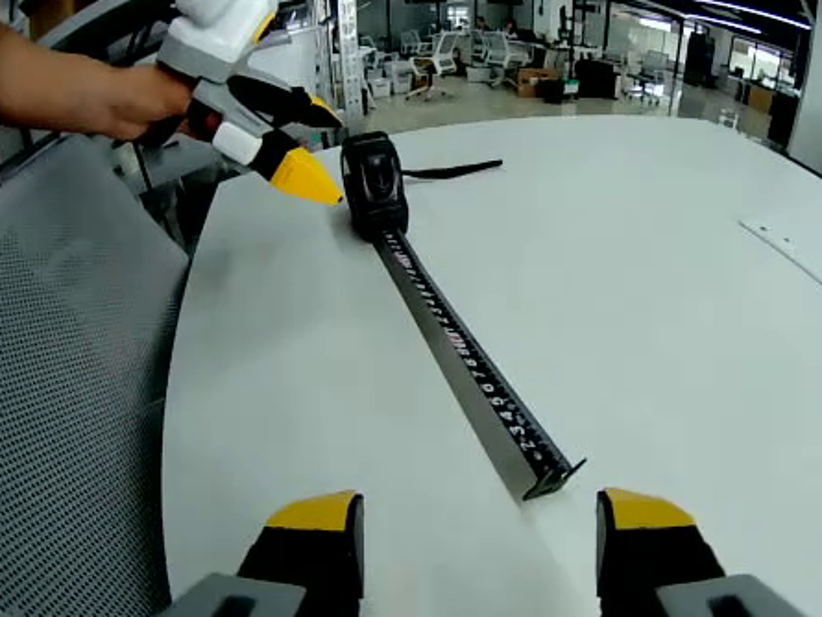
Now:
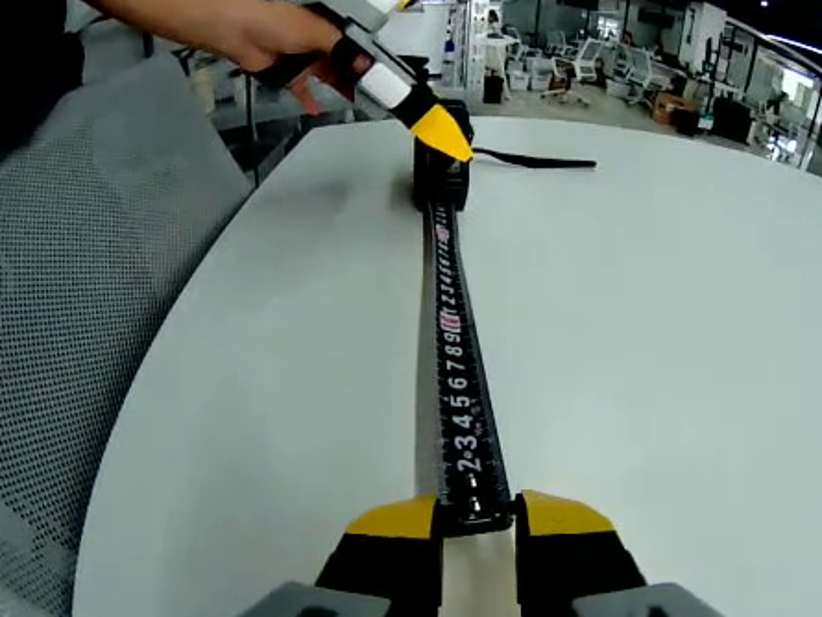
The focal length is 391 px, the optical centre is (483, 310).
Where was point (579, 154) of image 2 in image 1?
[484, 155]
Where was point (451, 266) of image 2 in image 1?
[427, 288]
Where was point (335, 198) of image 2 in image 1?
[278, 249]
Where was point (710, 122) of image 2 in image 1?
[575, 86]
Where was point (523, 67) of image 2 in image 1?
[383, 73]
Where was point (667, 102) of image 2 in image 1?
[530, 76]
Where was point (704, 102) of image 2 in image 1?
[566, 68]
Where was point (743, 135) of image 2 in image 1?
[610, 91]
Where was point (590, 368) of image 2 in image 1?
[570, 337]
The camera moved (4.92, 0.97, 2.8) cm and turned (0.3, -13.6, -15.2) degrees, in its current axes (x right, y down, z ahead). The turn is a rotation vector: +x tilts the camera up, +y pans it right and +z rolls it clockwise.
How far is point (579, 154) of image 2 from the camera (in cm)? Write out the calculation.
Same point in image 1: (484, 155)
Lens distortion: too large to triangulate
Depth ≈ 46.4 cm
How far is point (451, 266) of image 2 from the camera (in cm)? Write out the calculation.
Same point in image 1: (427, 288)
Lens distortion: small
Corrected for the turn = (427, 288) rotated by (-0.3, 13.6, 15.2) degrees = (527, 289)
Disparity in x = 527 - 451 = 76 px
Pixels from centre = 527 - 483 = 44 px
Depth = (focal length × move right - pixels from centre × move ahead) / disparity = (391 × 4.92 - 44 × 2.8) / 76 = (1923.72 - 123.2) / 76 = 1800.52 / 76 = 23.7 cm
